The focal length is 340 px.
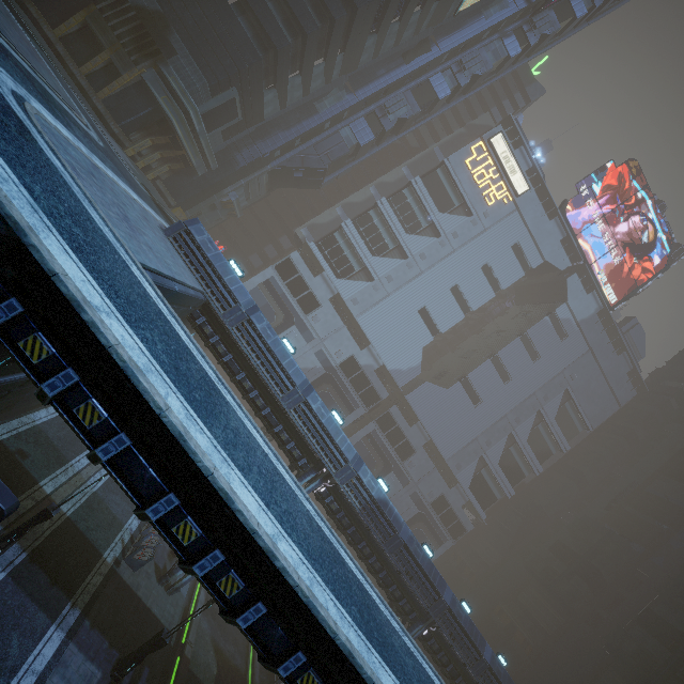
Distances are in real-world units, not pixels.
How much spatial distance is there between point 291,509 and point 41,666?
13.6 metres

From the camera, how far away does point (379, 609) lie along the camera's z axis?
405 inches

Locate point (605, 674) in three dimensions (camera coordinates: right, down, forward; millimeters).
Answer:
(28405, 35896, 36875)

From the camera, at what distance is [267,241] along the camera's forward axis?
58.7 m

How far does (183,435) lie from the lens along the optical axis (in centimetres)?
540

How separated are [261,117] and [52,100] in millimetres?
26224

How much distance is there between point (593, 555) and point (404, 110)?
204 ft

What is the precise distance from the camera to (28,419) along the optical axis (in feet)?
63.1

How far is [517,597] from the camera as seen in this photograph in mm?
48625

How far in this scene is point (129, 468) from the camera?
5.91m

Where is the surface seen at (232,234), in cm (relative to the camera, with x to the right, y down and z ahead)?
(-1843, -1807, 5753)

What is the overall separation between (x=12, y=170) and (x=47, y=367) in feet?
11.1

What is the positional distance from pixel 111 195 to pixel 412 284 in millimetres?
41361

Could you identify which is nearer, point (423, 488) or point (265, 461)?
point (265, 461)

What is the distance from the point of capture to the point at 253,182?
40688 mm

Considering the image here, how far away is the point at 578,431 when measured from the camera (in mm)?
56938

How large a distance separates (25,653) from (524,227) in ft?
207

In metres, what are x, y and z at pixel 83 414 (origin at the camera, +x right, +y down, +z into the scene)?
(-4.32, 1.21, 5.72)

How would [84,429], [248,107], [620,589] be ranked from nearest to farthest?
1. [84,429]
2. [248,107]
3. [620,589]

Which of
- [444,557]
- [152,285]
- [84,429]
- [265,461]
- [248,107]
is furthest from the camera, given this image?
[444,557]

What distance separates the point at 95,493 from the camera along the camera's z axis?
20359 millimetres

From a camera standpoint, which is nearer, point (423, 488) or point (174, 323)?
point (174, 323)
